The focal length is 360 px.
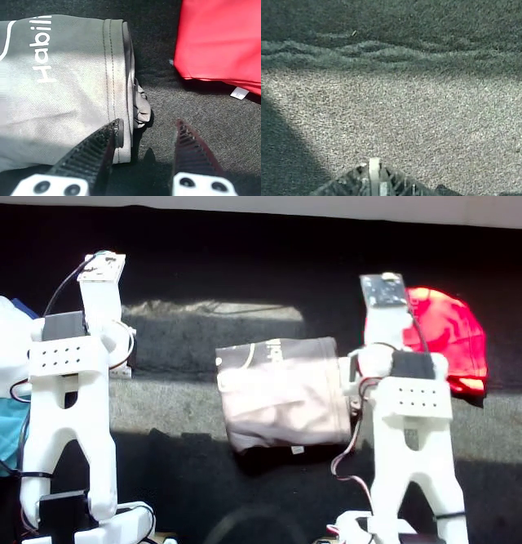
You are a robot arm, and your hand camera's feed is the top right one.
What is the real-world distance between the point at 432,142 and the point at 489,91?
43mm

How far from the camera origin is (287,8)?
0.191 m

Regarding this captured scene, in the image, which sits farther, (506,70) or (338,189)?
(506,70)

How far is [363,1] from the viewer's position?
0.621ft

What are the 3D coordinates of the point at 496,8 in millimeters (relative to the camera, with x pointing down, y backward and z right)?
(-46, -187, 55)

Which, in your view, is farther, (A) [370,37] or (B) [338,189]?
(A) [370,37]

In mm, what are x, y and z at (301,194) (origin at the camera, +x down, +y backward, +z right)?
(57, -212, -52)

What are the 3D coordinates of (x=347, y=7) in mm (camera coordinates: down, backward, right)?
(-47, -190, -22)

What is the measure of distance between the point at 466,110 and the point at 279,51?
0.106m

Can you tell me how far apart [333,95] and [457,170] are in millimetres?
82

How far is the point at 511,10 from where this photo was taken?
18.7cm

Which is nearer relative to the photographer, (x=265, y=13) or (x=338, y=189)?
(x=338, y=189)

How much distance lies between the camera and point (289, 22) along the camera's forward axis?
0.633 ft

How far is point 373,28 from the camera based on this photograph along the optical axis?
192mm

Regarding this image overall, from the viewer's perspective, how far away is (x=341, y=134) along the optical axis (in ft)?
0.669

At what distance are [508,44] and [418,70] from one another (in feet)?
0.162

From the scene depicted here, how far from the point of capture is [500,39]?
0.190 metres

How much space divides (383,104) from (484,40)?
6.4 centimetres

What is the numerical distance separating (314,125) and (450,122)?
0.249ft

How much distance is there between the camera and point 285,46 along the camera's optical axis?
19.6 centimetres

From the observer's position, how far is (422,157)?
204 millimetres
